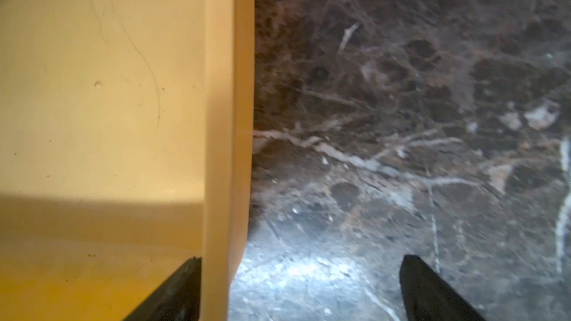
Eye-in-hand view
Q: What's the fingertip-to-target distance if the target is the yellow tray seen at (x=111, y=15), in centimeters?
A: 16.9 cm
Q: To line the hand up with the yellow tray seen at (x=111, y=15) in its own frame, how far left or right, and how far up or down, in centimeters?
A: 11.4 cm left, 8.5 cm up
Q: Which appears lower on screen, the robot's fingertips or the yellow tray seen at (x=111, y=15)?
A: the robot's fingertips
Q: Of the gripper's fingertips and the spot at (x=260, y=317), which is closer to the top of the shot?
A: the gripper's fingertips
